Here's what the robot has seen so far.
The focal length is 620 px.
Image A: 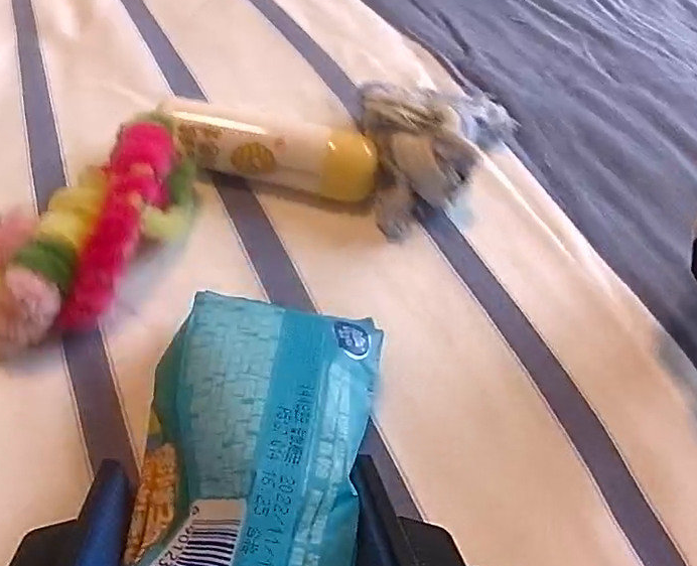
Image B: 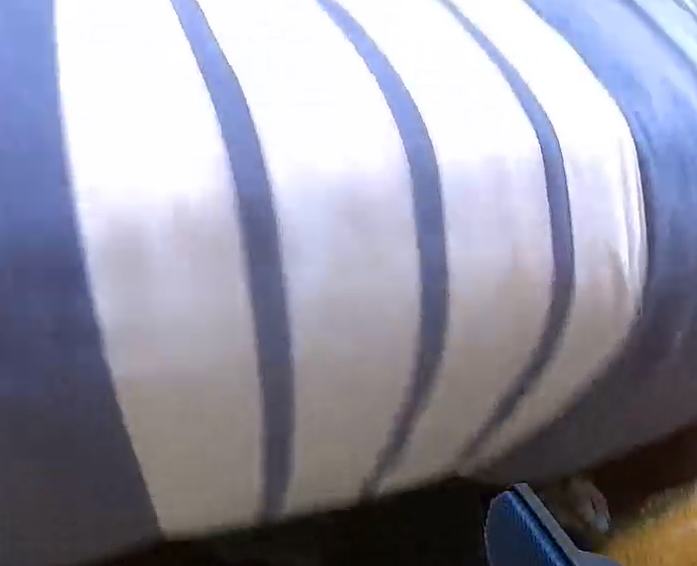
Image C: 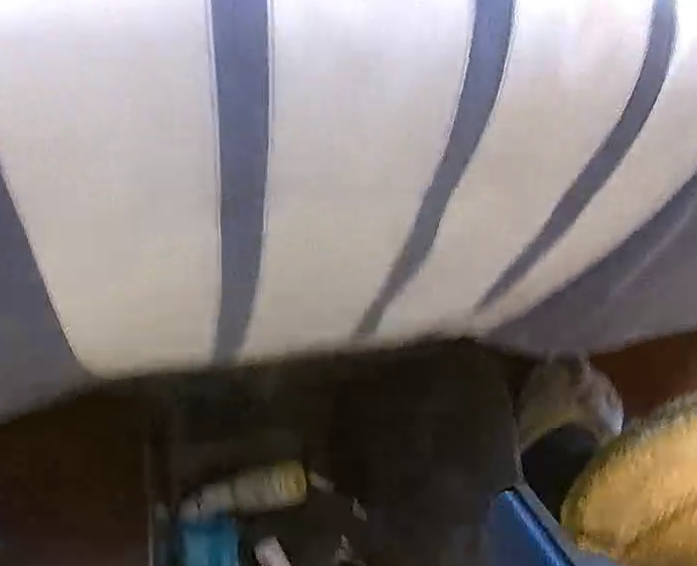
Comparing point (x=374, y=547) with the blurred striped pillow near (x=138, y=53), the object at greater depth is point (x=374, y=547).
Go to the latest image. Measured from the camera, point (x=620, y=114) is 15 centimeters away.
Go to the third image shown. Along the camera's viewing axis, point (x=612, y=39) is 13 centimeters out.
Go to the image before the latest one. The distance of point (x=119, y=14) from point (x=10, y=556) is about 22 centimeters.
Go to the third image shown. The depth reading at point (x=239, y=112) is 11 centimeters.
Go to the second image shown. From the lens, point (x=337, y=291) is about 18 centimeters away.
